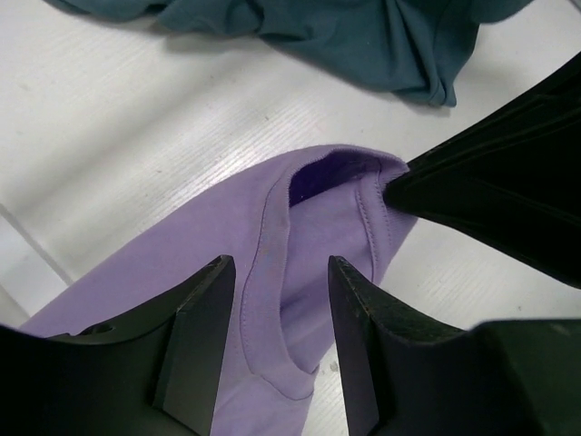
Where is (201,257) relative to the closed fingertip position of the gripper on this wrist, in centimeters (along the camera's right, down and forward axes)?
(-3.9, 0.1, 2.5)

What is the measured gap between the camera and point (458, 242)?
0.319m

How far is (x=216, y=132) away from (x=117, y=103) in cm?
8.2

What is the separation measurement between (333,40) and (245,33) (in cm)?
8.0

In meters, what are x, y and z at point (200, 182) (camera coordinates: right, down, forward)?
(-0.075, -0.033, 0.287)

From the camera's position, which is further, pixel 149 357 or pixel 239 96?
pixel 239 96

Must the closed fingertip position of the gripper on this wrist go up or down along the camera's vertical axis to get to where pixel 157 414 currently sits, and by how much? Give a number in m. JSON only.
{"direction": "down", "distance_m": 0.022}

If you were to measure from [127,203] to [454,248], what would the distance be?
0.279 m

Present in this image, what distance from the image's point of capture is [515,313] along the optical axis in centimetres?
31.7

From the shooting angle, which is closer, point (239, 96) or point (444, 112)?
point (239, 96)

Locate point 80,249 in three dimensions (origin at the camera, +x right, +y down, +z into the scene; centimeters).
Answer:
(-15.8, 1.9, 26.2)

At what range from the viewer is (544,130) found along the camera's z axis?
102 millimetres

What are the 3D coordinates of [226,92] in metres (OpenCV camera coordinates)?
(-0.057, -0.113, 0.305)

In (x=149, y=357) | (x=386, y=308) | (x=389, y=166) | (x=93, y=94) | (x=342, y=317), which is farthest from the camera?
(x=93, y=94)

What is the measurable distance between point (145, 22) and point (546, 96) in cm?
31.4

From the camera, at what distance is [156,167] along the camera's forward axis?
283 millimetres

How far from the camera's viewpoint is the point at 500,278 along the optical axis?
0.321 m

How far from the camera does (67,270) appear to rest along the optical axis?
258 millimetres

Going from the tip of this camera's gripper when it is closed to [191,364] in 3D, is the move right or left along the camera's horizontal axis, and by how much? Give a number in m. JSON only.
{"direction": "left", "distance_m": 0.020}

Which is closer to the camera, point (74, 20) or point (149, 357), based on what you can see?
point (149, 357)

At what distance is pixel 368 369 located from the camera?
0.235 ft

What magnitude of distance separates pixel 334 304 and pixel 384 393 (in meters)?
0.065

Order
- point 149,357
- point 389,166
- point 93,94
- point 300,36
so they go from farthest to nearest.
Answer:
point 300,36, point 93,94, point 389,166, point 149,357

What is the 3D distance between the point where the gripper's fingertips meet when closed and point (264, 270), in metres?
0.018

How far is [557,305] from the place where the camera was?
1.072 ft

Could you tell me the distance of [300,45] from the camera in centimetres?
31.2

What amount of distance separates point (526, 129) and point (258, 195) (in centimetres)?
11.0
